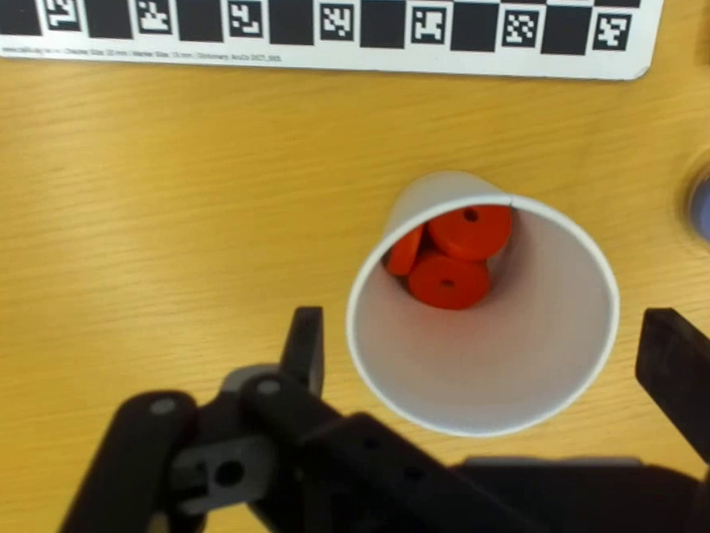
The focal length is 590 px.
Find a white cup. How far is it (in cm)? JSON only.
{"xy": [478, 369], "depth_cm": 23.6}
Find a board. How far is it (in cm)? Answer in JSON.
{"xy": [515, 14], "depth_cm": 25.5}
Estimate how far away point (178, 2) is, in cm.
25.5
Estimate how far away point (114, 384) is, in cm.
33.1
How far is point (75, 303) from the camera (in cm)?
31.4
